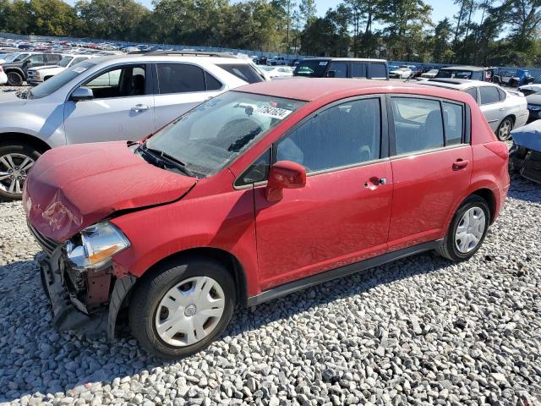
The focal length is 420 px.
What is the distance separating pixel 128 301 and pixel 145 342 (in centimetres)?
27

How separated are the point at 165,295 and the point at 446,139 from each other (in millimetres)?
2774

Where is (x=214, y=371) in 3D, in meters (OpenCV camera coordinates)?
(-0.36, 1.07, 2.64)

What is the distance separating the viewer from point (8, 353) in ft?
8.82

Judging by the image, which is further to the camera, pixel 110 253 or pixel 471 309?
pixel 471 309

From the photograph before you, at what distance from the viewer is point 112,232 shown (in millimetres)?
2350

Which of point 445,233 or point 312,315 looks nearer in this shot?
point 312,315

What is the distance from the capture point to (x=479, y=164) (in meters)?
3.87

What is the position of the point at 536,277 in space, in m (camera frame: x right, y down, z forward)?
(2.57, 0.71, 4.03)

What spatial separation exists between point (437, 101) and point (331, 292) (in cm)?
194

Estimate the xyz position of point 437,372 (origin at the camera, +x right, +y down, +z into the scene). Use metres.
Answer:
(1.10, 1.12, 2.76)

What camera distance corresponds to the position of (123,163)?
117 inches

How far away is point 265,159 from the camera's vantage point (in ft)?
9.02

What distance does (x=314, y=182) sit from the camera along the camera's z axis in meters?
2.92

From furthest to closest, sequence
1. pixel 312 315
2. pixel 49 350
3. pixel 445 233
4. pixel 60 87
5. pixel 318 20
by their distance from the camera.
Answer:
1. pixel 318 20
2. pixel 60 87
3. pixel 445 233
4. pixel 312 315
5. pixel 49 350

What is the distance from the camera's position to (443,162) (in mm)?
3598

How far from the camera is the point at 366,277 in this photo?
3.87 metres

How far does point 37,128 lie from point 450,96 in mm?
4803

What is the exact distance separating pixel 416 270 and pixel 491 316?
827mm

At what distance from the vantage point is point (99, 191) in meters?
2.54

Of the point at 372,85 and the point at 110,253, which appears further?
the point at 372,85

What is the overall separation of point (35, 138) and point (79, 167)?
298cm

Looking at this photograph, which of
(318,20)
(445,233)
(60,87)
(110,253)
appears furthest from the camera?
(318,20)
